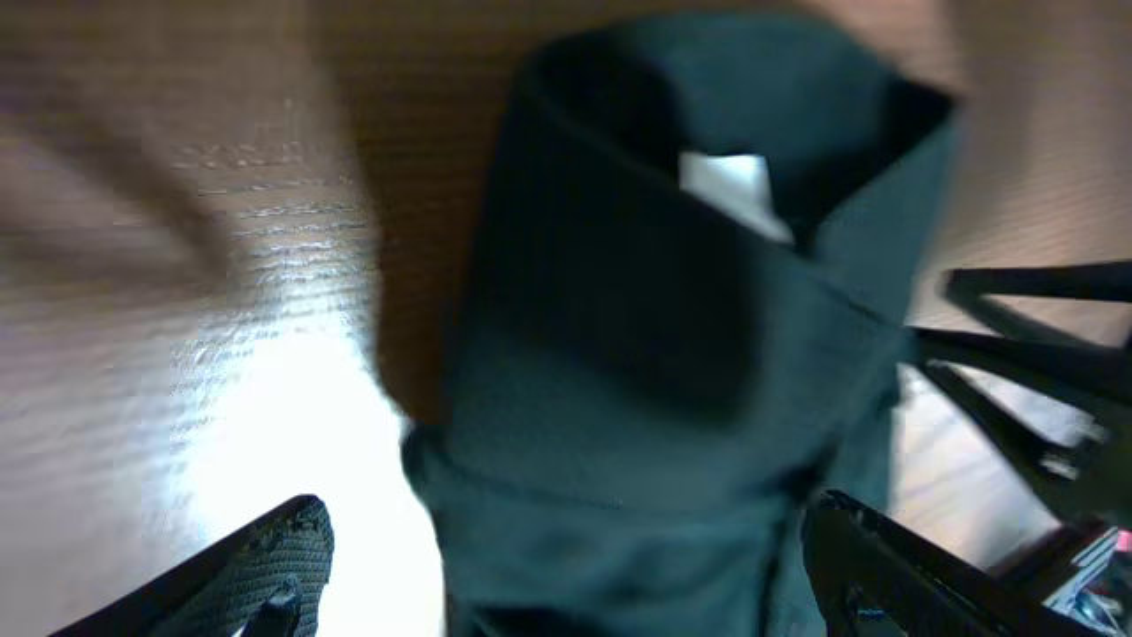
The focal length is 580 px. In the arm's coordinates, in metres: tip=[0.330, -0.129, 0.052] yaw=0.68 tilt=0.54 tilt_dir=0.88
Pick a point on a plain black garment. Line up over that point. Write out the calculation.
Plain black garment: pixel (572, 462)
Spot straight below the gripper: (482, 424)
Offset right in the picture ≈ 0.017 m
Offset up in the picture ≈ -0.010 m
Picture right, in the arm's axes = (cos(yaw), sin(yaw)) = (cos(0.68), sin(0.68)) = (0.778, 0.629)
Picture up, in the arm's axes = (-sin(yaw), cos(yaw)) = (-0.629, 0.778)
Move = offset right × picture right + offset up × picture up = 0.017 × (0.778, 0.629) + (-0.010) × (-0.629, 0.778) = (0.020, 0.003) m
Goal = tip + move = (0.330, -0.129) + (0.020, 0.003) = (0.350, -0.126) m
Length of the move = √(0.020² + 0.003²) = 0.02022 m
Lined up to begin with (within 0.02 m)? 0.02022 ≥ 0.02, so no
